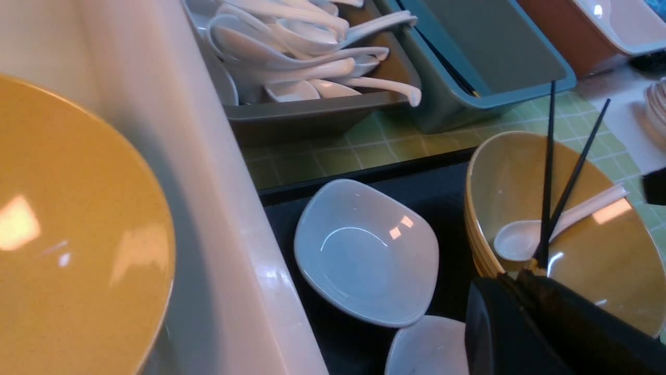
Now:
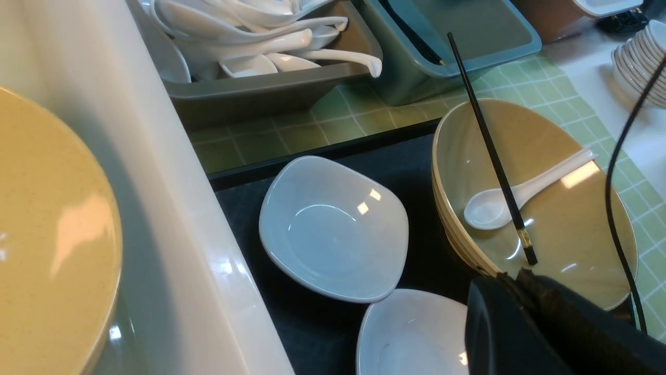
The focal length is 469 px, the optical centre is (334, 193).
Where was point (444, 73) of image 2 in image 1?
[480, 104]
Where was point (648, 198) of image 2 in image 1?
out of view
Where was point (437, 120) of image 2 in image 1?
[468, 149]
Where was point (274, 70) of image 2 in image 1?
[317, 95]
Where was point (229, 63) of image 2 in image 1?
[273, 87]
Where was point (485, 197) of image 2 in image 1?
[515, 228]
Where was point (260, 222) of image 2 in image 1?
[296, 241]
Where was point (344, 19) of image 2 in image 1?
[385, 49]
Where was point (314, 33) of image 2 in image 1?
[356, 61]
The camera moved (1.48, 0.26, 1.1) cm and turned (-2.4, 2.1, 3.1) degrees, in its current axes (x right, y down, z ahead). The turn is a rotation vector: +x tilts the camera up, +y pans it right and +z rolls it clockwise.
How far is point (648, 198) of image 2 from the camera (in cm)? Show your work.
In image 1: out of view, so can't triangulate
Depth ≈ 64.4 cm
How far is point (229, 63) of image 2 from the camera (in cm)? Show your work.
In image 1: (273, 87)
Lens distortion: small
Corrected for the turn = (273, 87) rotated by (2.4, -2.1, -3.1) degrees = (248, 69)
Parallax in x = 248 - 229 = 19 px
Pixels from centre = 248 - 334 = -86 px
Depth = (focal length · move right - pixels from centre · move ahead) / parallax = (469 · 1.48 - (-86) · 1.1) / 19 = (694.12 - (-94.6)) / 19 = 788.72 / 19 = 41.5 cm
